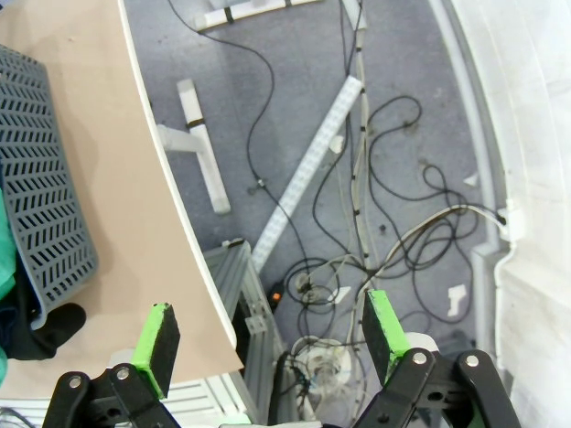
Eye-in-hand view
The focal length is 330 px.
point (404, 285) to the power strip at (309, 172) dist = 604 mm.
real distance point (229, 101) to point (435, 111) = 792 mm.
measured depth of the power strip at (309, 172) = 1209 mm.
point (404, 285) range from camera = 1290 mm.
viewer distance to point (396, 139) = 1195 mm.
